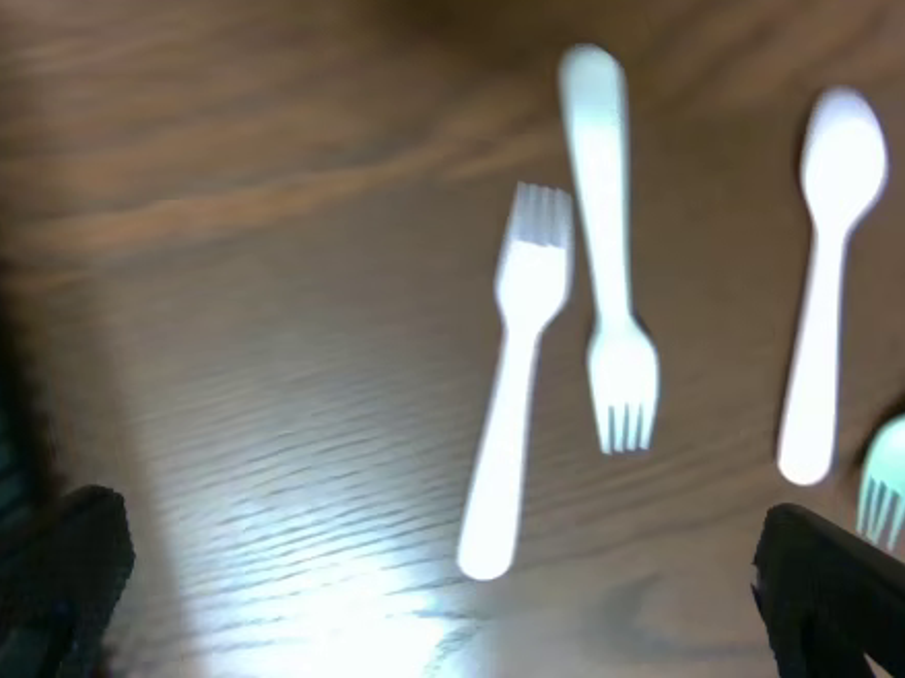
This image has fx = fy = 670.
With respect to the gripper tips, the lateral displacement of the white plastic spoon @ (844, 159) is 16 cm right.
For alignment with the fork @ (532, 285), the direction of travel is right.
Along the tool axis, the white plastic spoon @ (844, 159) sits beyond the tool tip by 19 cm.
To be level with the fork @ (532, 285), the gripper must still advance 17 cm.
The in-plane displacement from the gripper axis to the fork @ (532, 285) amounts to 4 cm right and 3 cm down.
